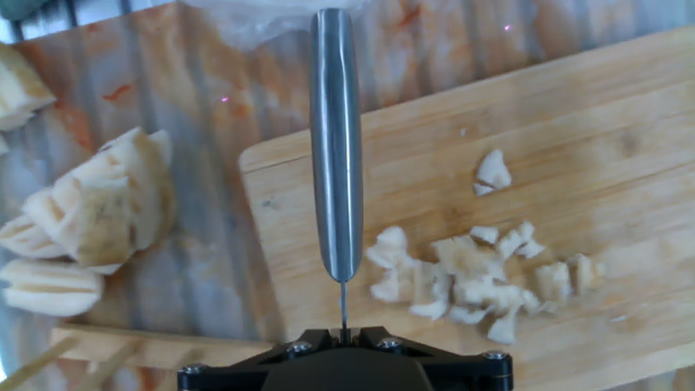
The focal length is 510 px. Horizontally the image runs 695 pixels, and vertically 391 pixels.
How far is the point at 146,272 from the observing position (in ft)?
1.257

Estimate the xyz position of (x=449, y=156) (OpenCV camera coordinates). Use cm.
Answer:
(7.2, -2.8, 36.3)

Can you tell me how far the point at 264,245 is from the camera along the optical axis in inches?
14.39

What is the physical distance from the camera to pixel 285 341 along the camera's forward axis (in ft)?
1.228

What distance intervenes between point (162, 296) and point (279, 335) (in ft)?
0.299

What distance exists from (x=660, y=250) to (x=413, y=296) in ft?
0.591

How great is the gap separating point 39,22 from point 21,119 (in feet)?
0.236

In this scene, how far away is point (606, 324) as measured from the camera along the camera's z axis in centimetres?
36.9

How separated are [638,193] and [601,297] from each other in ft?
0.255

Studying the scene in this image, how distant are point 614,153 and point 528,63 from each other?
88 mm

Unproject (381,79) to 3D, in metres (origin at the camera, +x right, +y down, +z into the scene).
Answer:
(0.025, -0.085, 0.377)

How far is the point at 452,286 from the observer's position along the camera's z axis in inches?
14.06

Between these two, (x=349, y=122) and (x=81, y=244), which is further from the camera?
(x=81, y=244)

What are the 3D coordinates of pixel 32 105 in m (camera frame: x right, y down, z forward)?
(-0.220, -0.063, 0.363)

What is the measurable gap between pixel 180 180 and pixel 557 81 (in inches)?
10.95

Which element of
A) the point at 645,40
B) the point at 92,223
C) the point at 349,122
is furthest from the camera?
the point at 645,40

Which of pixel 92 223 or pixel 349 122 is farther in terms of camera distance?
pixel 92 223

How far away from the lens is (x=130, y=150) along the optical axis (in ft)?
1.089

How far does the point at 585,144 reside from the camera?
1.190 feet

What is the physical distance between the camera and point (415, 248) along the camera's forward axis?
366mm

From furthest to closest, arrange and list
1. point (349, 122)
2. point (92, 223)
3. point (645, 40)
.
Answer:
1. point (645, 40)
2. point (92, 223)
3. point (349, 122)

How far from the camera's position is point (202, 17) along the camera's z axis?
37.5cm

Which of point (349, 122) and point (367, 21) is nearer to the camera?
point (349, 122)
